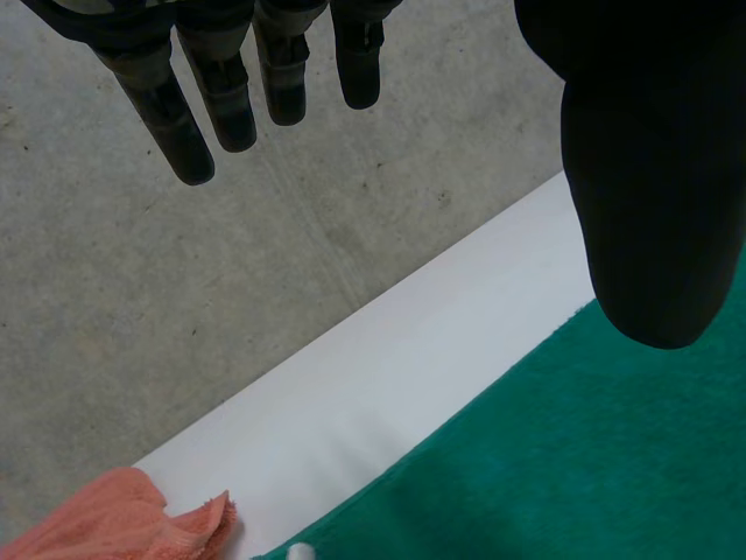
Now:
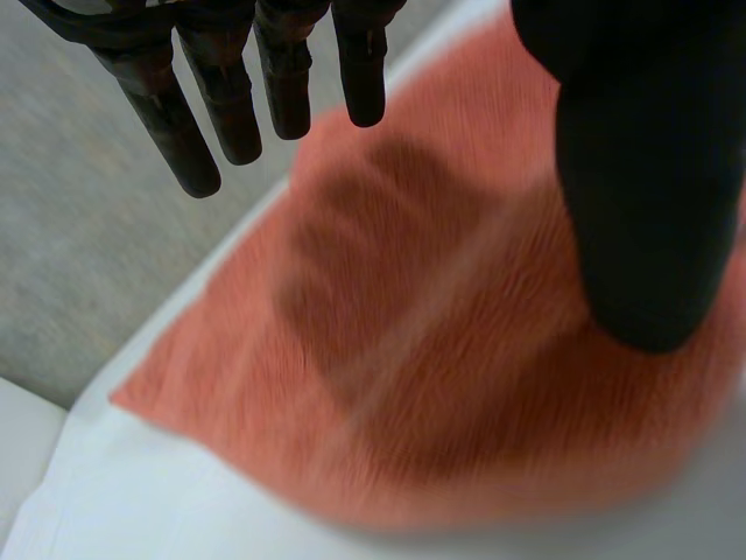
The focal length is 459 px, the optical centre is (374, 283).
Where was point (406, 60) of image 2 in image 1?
[375, 304]
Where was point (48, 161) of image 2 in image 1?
[40, 342]
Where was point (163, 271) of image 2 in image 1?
[109, 455]
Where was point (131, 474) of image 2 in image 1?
out of view
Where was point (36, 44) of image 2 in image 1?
[71, 252]
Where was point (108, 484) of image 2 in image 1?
out of view
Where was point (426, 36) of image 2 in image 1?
[395, 288]
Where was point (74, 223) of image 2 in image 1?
[40, 399]
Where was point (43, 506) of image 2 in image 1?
out of view
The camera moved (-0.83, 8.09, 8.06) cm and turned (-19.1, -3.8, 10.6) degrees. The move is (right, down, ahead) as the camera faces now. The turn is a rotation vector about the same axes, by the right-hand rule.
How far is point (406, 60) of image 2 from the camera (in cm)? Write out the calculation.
In image 1: (375, 304)
Lens distortion: small
Without the rotation = (375, 304) rotated by (19.1, 3.8, -10.6) degrees = (396, 144)
Parallax in y = 144 - 60 = 84 px
Pixels from centre = 144 - 283 = -139 px
Depth = (focal length * move down - pixels from centre * move ahead) / parallax = (459 * 8.09 - (-139) * 8.06) / 84 = (3713.31 - (-1120.34)) / 84 = 4833.65 / 84 = 57.5 cm
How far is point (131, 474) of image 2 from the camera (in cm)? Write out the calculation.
In image 1: out of view, so can't triangulate
Depth by eye ~ 27.7 cm
